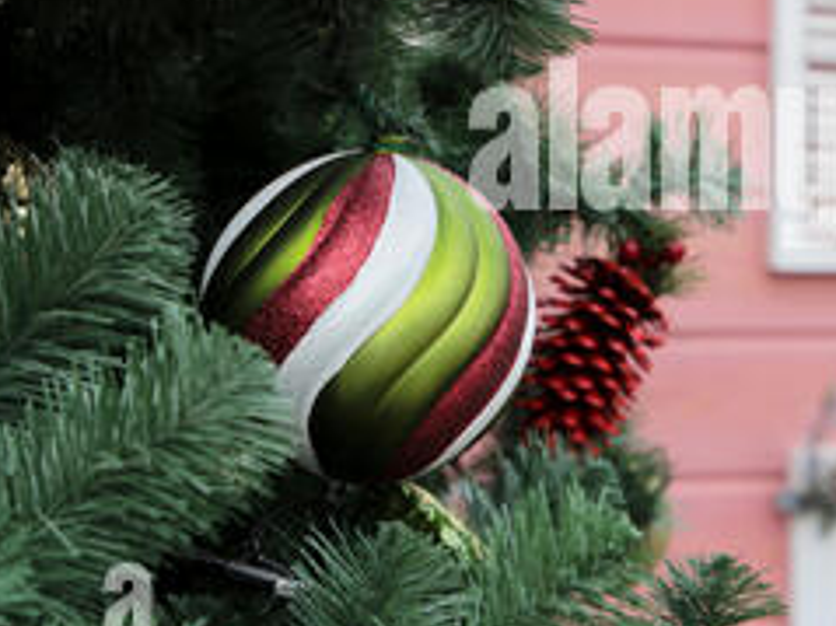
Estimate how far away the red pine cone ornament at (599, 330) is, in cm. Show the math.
Opposite edges: (629, 238), (572, 448)
Actual span ≈ 6.8 cm
Span in the image = √((629 - 572)² + (448 - 238)²) = 218 px
Focal length ≈ 4530 px
Depth = focal length · actual span / span in the image = 4530 · 6.8 / 218 = 141.3 cm
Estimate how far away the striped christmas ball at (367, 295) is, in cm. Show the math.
Opposite edges: (286, 172), (473, 444)
Actual span ≈ 9.3 cm
Span in the image = √((473 - 286)² + (444 - 172)²) = 330 px
Depth = focal length · actual span / span in the image = 4530 · 9.3 / 330 = 127.7 cm
